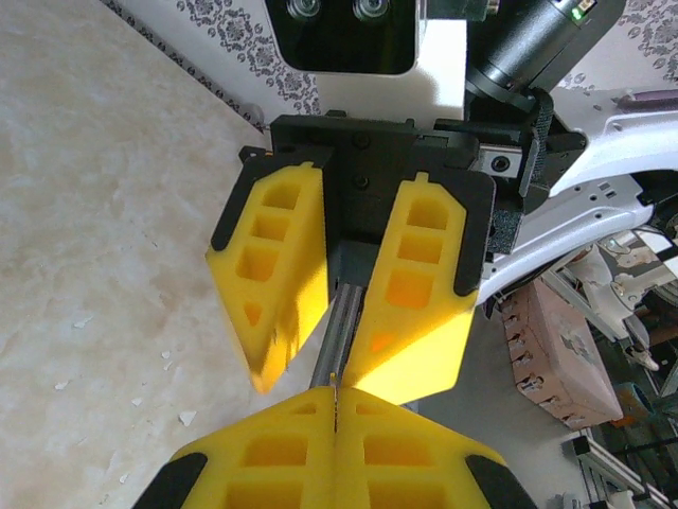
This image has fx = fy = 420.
1. If you measured from the camera, would the spot at column 177, row 383 or the spot at column 291, row 191 be closer?
A: the spot at column 291, row 191 B: the spot at column 177, row 383
A
2. Which of the spot at column 22, row 115 and the spot at column 412, row 259 is the camera farther from?
A: the spot at column 22, row 115 B: the spot at column 412, row 259
A
3. Identify the one closer to the camera: the spot at column 272, row 281 or the spot at column 268, row 417.
A: the spot at column 272, row 281 B: the spot at column 268, row 417
B
4. how far away is the spot at column 177, row 383 from the spot at column 268, row 417
A: 316 mm B: 176 mm
A
